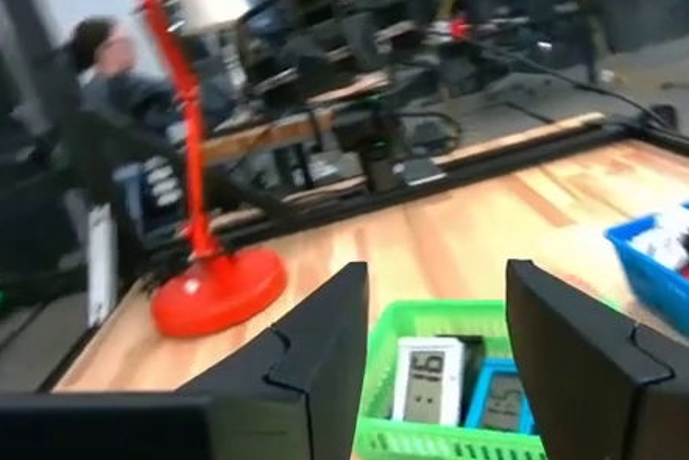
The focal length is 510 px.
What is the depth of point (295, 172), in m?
2.984
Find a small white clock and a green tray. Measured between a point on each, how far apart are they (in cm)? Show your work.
Small white clock: pixel (431, 356), depth ≈ 29.1 cm
Green tray: pixel (441, 456), depth ≈ 25.5 cm
Difference in the image plane ≈ 4.0 cm
Depth difference = 29.1 − 25.5 = 3.6 cm
Straight-line distance = √(difference in the image plane² + depth difference²) = √(4.0² + 3.6²) = 5.4 cm
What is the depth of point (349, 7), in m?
0.534
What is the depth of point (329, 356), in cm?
6.9
